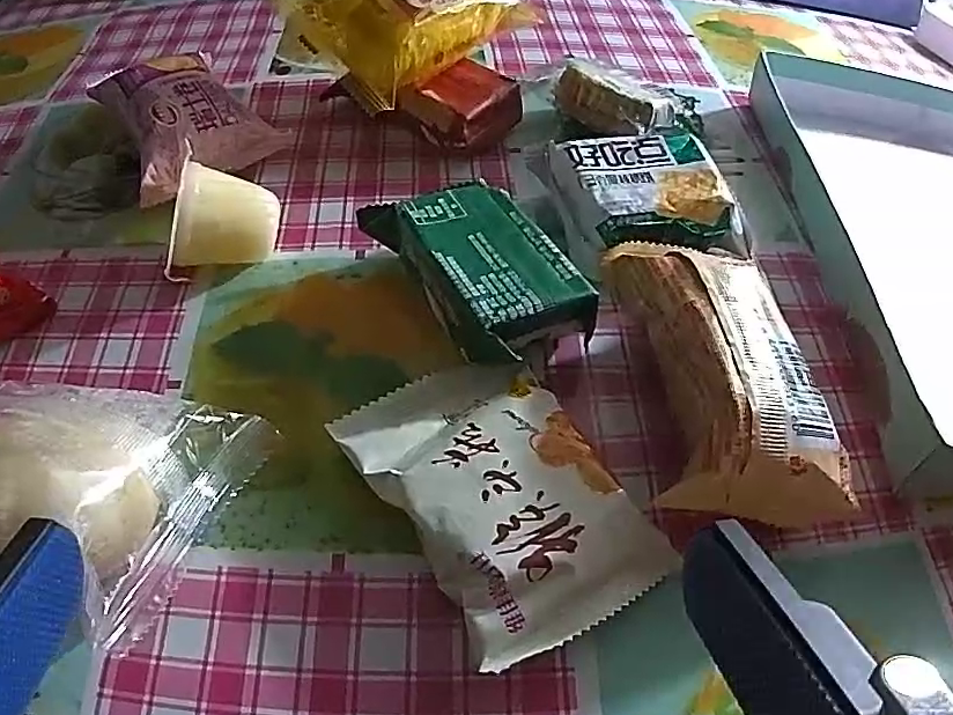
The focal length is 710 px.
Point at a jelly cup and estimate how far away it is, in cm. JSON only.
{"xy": [215, 222], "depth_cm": 24.4}
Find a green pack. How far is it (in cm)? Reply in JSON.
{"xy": [479, 266], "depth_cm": 22.2}
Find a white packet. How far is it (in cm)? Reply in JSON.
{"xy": [503, 509], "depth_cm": 17.5}
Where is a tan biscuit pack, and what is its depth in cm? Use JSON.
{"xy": [730, 378], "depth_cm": 17.0}
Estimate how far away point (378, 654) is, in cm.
17.0
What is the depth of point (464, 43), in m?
0.29
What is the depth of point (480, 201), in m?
0.25
